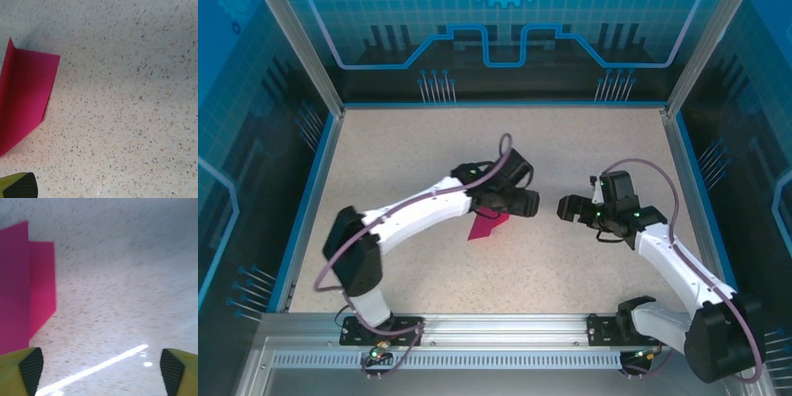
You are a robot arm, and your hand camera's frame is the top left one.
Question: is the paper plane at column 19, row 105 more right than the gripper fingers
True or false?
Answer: false

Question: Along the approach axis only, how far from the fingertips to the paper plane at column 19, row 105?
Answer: approx. 7.7 inches

